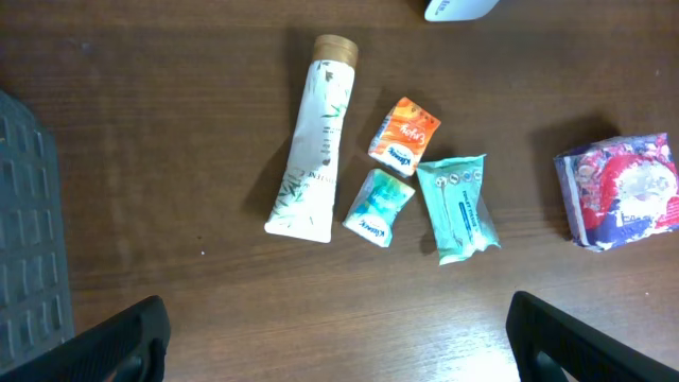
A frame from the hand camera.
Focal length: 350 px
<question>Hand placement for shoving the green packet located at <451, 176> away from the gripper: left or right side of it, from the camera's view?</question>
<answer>Left</answer>
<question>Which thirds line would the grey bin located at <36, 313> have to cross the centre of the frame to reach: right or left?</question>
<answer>Right</answer>
